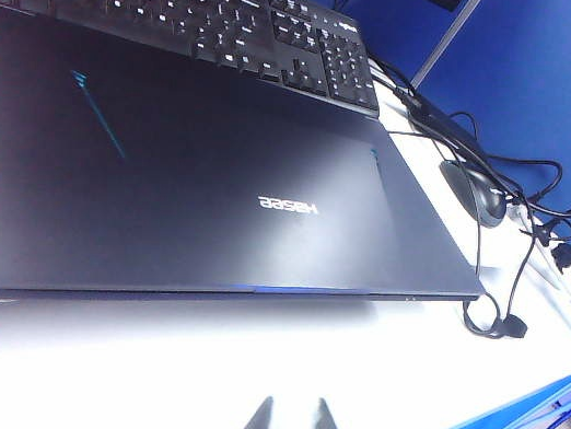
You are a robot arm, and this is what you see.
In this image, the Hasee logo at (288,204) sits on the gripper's left.
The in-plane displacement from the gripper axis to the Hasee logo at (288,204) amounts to 3.3 centimeters to the left and 9.3 centimeters down.
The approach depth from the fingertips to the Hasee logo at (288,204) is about 24.4 centimeters.
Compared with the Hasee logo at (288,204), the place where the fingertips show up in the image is lower.
